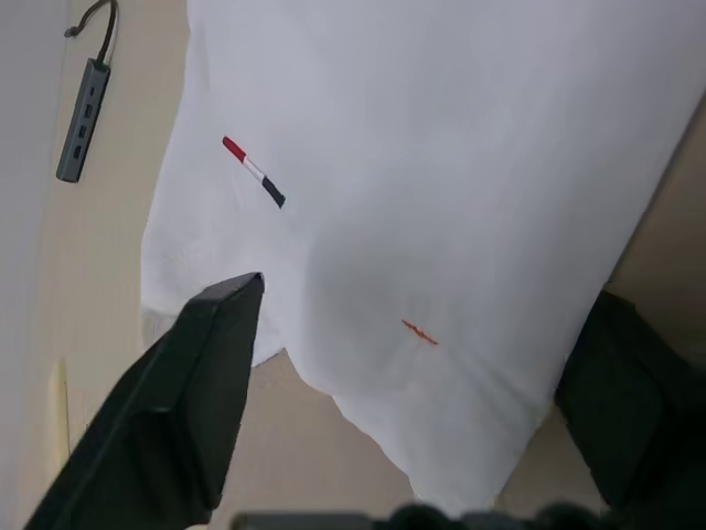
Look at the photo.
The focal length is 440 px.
depth at the spot at pixel x=88, y=168 ... 411 mm
the spot at pixel x=531, y=451 distance from lens ... 87 mm
lens-to-spot at pixel x=660, y=341 distance ... 68 mm
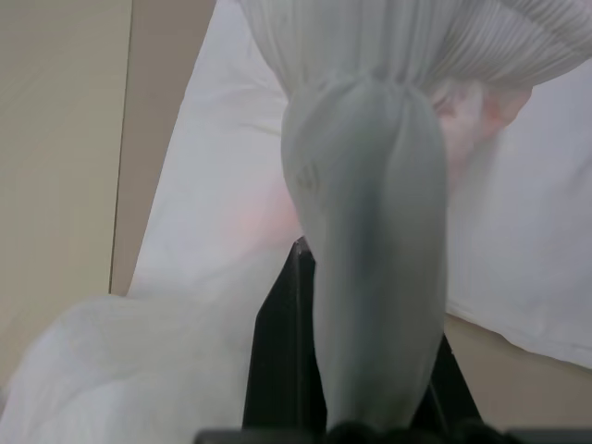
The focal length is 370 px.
depth at the spot at pixel x=417, y=164 ... 80 mm
the spot at pixel x=408, y=283 distance from lens ... 72 mm
lens-to-spot at pixel x=400, y=284 distance ... 72 mm
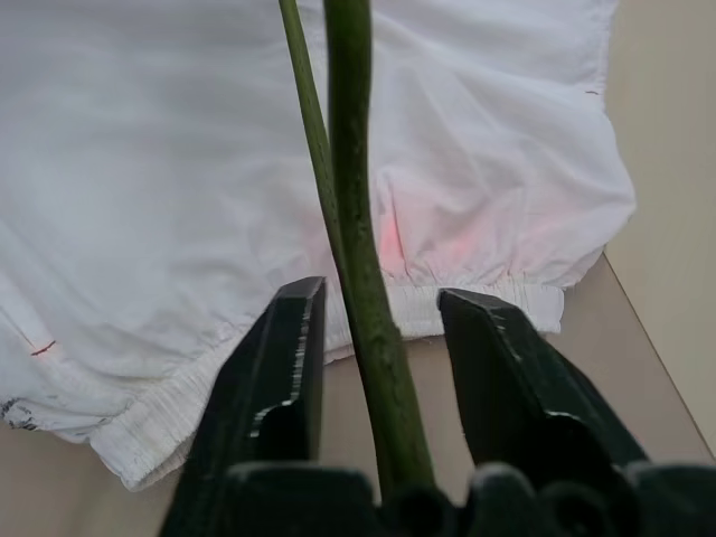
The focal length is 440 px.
depth at the spot at pixel x=217, y=294 ... 212 mm
the spot at pixel x=74, y=437 distance from lens ... 171 mm
lens-to-spot at pixel x=391, y=430 distance ... 74 mm
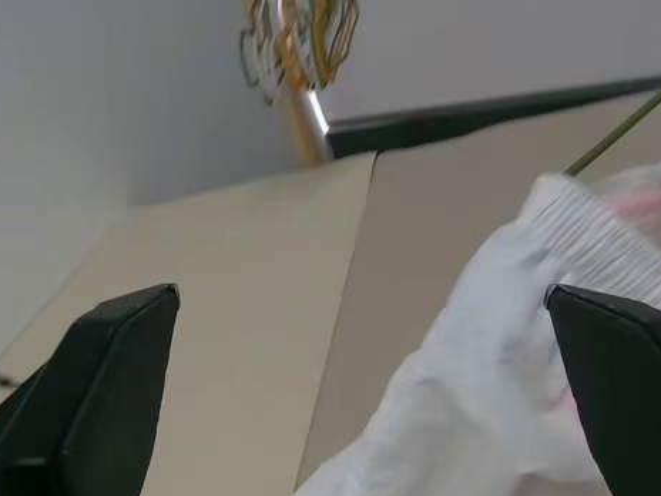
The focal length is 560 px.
depth at the spot at pixel x=591, y=334 ... 93 mm
the spot at pixel x=164, y=354 distance from lens ... 95 mm
lens-to-spot at pixel x=128, y=372 distance ... 75 mm
